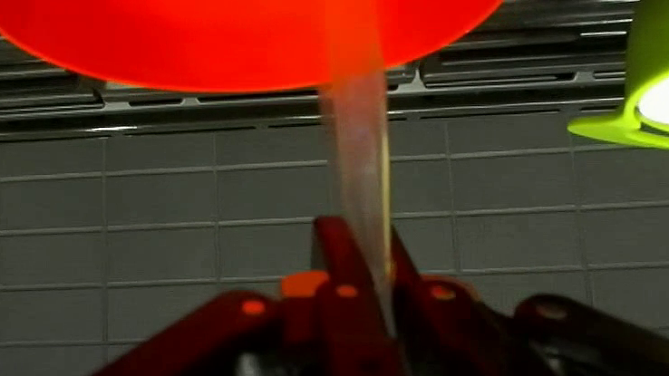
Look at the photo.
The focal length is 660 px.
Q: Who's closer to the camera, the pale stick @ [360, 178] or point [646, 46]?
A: the pale stick @ [360, 178]
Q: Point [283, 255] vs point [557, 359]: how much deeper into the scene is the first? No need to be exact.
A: 43 centimetres
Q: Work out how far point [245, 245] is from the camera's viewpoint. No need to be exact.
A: 55 centimetres
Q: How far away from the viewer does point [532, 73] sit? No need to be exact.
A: 50 centimetres
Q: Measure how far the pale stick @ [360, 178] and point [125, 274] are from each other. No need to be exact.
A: 44 centimetres
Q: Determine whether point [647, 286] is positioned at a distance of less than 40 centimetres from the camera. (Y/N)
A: N
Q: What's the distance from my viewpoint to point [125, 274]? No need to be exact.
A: 54 centimetres
